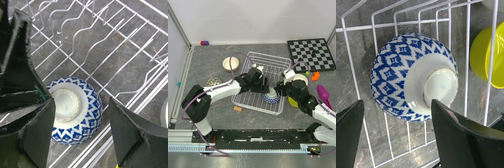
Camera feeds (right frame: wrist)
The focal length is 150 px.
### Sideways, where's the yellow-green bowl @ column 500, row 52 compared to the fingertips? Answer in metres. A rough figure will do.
From here, 0.20 metres to the right.

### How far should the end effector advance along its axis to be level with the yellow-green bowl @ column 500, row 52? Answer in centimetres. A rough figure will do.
Roughly 14 centimetres ahead of the tips.

